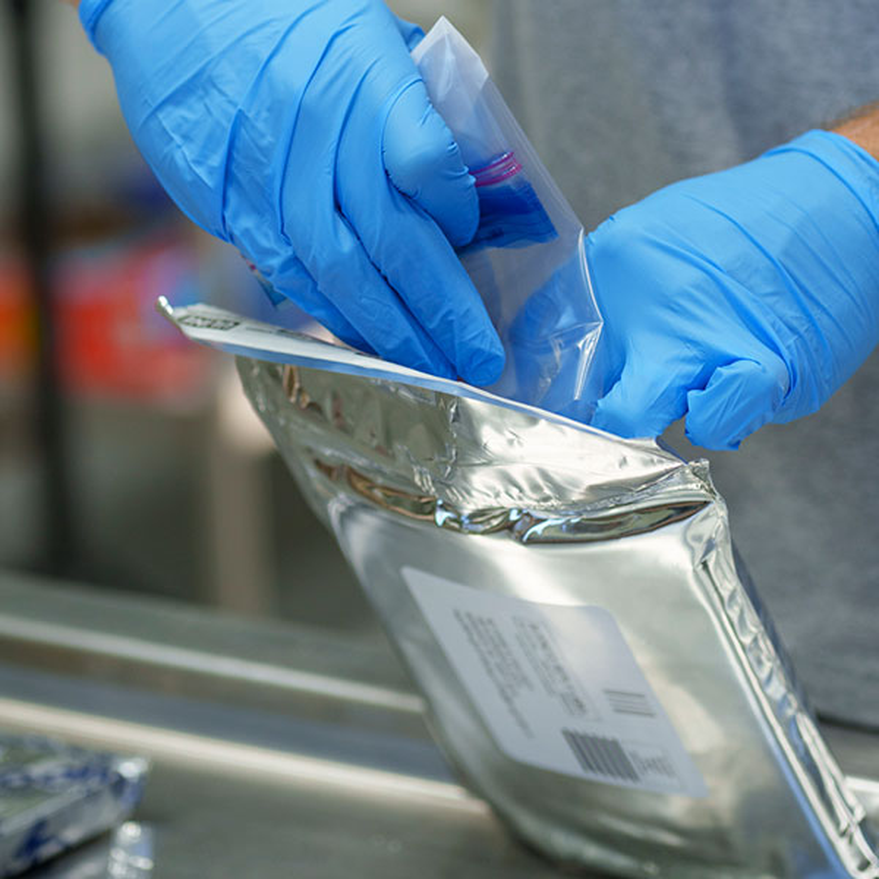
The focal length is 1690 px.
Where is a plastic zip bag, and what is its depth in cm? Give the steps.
Pixel: (517, 238)
Edge pixels: (441, 18), (579, 419)
Apparent span = √((579 - 441)² + (419 - 18)²) = 424 px
Physical span ≈ 15.0 cm
Distance = focal length · physical span / apparent span = 1690 · 15.0 / 424 = 59.8 cm
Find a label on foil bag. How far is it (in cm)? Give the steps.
Pixel: (555, 687)
Edge pixels: (403, 573), (705, 793)
Apparent span = √((705 - 403)² + (793 - 573)²) = 374 px
Physical span ≈ 12.9 cm
Distance = focal length · physical span / apparent span = 1690 · 12.9 / 374 = 58.3 cm
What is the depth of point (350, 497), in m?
0.599
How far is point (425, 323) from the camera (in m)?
0.617
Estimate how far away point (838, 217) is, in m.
0.648
